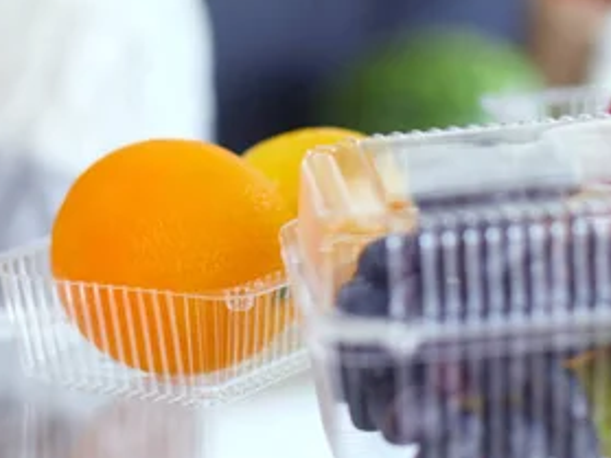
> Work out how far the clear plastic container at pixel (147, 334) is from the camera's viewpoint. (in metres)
Approximately 0.894m.
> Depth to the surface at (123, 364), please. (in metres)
It's roughly 0.918m from the lens.
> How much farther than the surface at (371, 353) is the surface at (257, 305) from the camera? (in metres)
Around 0.119m, I think.
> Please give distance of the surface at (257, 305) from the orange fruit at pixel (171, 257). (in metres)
approx 0.034m
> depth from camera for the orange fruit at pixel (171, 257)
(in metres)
Looks like 0.884m.
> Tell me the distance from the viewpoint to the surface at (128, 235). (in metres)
I'd say 0.890m.
